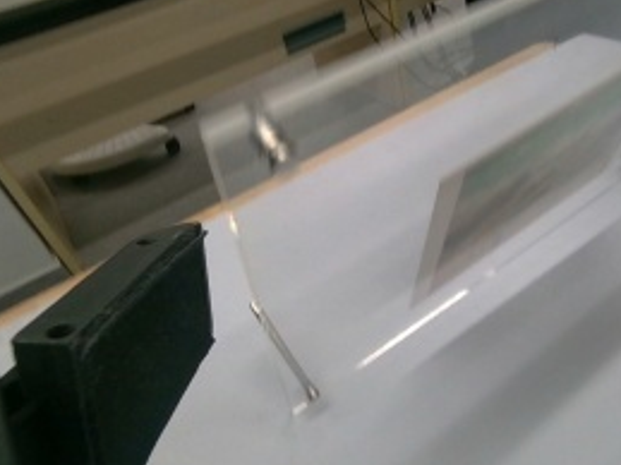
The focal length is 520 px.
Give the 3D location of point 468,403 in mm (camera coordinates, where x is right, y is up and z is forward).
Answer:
(90, -97, 287)

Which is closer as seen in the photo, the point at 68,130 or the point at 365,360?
the point at 365,360

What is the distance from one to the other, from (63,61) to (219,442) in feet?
3.99

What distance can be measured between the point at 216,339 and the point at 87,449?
1.035 feet

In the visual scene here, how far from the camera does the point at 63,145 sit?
1373 mm

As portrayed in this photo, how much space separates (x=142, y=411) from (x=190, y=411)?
0.28 meters

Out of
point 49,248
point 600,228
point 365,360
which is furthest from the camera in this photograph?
point 49,248

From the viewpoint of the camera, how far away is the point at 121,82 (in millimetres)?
1367

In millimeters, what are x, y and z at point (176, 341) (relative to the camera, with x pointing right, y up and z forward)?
(-20, -17, 85)

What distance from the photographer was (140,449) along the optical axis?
7.7 cm

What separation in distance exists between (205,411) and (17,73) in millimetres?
1185

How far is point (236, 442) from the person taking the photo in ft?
1.02

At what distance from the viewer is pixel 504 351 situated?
0.31 metres

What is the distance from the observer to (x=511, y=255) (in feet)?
1.19

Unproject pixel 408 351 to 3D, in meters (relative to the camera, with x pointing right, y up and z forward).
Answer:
(0.062, -0.074, 0.325)

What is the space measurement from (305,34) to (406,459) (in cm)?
146.4

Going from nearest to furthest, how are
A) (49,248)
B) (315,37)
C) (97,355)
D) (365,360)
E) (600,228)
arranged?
(97,355), (365,360), (600,228), (49,248), (315,37)

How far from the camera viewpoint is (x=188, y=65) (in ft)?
4.70

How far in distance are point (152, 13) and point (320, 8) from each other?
48.1cm

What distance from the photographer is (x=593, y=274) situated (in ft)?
1.08

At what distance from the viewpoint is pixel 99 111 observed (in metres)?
1.38

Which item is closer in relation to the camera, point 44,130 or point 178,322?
point 178,322

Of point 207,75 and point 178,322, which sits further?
point 207,75
